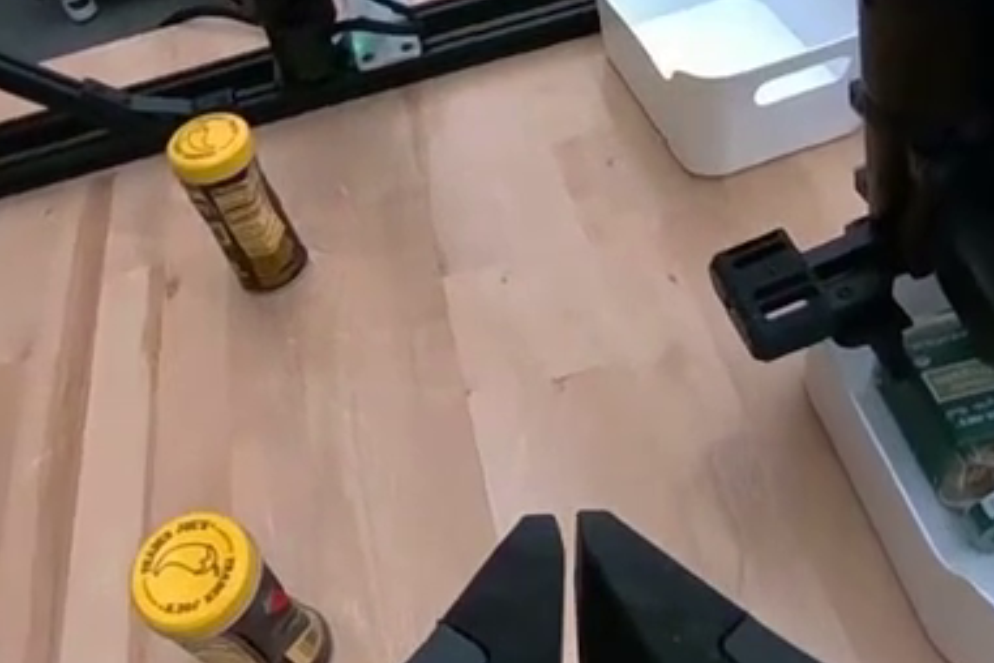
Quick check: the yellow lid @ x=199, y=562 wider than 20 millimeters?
yes
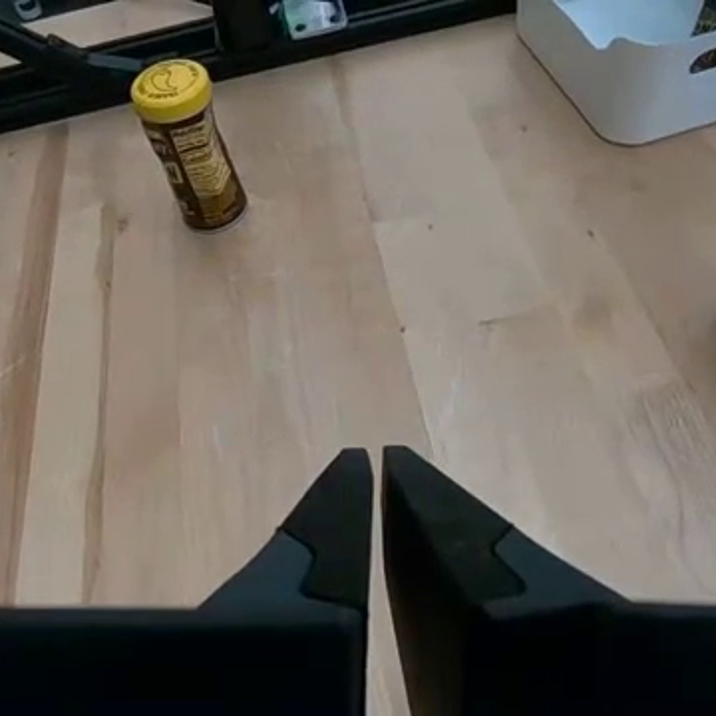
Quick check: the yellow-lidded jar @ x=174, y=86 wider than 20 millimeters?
yes
